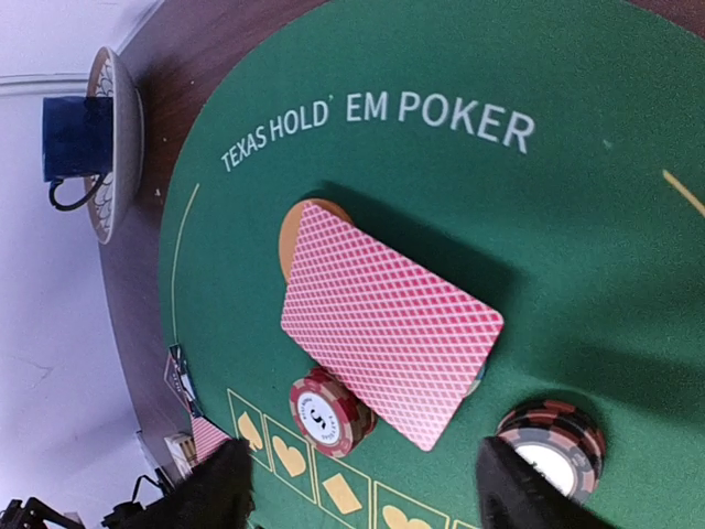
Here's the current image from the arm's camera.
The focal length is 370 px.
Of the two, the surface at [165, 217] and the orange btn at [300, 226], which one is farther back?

The surface at [165, 217]

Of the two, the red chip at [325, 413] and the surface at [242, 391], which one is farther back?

The surface at [242, 391]

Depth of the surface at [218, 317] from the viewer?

23 centimeters

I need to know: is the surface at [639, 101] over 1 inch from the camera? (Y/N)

Y

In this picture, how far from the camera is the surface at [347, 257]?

13 centimeters

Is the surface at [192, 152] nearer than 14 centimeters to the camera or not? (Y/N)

N

